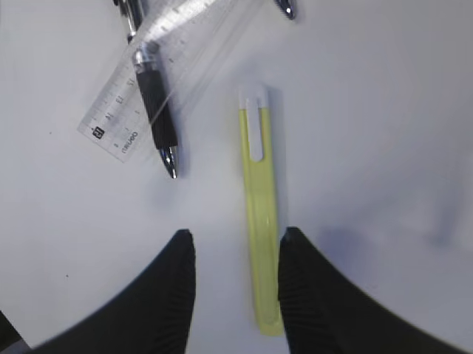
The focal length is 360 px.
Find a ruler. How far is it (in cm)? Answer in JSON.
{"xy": [182, 26], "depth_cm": 17.2}
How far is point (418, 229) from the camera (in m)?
0.177
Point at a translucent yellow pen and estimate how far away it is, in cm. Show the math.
Position in the image: (255, 125)
Edges: (252, 84), (271, 335)
Size in the image = √((271 - 252)² + (335 - 84)²) = 252 px
Physical size ≈ 12.7 cm
Depth = focal length · physical size / size in the image = 360 · 12.7 / 252 = 18.1 cm
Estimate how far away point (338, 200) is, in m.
0.181
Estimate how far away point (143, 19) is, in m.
0.180
